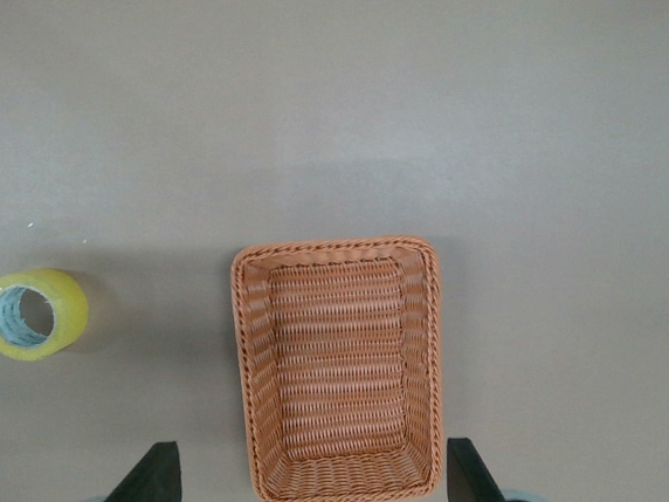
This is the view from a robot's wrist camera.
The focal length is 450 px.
How far off are the gripper fingertips from the basket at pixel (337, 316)?
A. 20.0 centimeters
B. 43.3 centimeters
B
